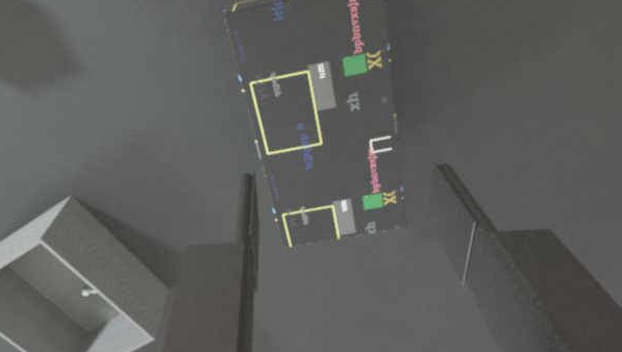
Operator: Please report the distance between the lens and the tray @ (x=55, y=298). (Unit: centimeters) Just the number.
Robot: 35.5
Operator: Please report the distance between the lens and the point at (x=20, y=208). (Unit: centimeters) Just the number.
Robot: 31.5
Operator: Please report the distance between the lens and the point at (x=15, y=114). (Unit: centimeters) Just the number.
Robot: 28.0
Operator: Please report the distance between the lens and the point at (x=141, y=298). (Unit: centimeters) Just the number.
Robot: 32.7
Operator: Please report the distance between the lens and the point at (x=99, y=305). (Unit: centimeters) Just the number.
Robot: 36.2
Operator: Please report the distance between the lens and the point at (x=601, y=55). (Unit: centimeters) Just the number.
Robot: 29.0
